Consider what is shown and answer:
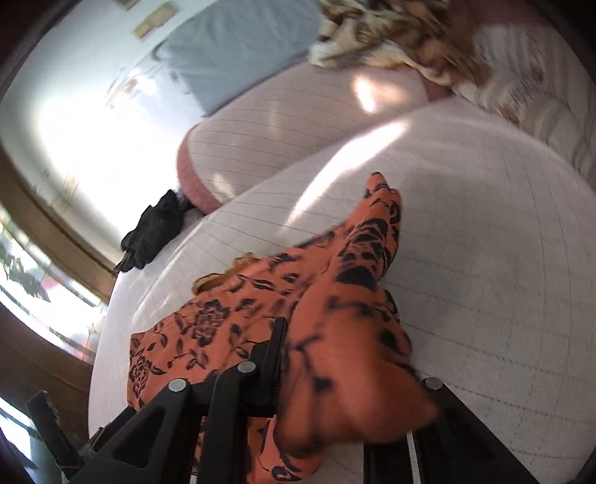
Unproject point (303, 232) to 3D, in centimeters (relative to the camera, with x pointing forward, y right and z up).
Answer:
(32.2, 0.1, 4.2)

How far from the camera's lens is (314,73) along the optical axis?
396 millimetres

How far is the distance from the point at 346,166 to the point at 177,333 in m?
0.384

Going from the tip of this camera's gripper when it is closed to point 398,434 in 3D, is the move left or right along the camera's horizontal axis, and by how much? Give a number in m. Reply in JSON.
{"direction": "right", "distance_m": 0.025}

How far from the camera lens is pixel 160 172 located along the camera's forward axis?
2.540 ft

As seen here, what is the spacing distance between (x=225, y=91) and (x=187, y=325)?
0.599 metres

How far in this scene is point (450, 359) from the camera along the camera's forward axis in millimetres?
144

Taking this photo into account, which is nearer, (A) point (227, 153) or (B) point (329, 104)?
(B) point (329, 104)

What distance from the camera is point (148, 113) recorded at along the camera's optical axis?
1.889 feet

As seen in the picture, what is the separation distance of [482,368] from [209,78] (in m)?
0.790

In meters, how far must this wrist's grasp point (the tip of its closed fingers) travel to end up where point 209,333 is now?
0.178

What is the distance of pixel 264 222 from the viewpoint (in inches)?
15.42

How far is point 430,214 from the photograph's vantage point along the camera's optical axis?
233mm

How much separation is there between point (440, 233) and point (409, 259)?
1.92 inches

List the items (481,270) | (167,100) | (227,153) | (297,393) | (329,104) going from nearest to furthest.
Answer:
(297,393)
(481,270)
(329,104)
(227,153)
(167,100)

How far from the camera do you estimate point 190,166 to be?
0.521 meters

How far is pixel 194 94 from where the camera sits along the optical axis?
1.553ft

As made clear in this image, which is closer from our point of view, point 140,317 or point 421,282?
point 421,282

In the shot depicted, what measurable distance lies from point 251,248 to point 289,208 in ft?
0.301

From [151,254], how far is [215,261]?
0.306 m

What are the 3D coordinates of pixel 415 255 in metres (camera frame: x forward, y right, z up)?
(0.215, 0.115, 0.006)

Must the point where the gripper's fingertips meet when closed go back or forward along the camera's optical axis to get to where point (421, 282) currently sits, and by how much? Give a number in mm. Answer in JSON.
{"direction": "forward", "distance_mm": 67}

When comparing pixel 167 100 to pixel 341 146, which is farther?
pixel 167 100

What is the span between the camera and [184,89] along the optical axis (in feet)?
1.799

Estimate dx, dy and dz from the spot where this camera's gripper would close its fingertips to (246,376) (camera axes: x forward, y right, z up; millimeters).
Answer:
(-58, -21, -3)

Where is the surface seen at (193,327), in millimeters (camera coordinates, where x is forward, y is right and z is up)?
(282, -150, -90)

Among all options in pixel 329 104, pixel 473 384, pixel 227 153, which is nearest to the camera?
pixel 473 384
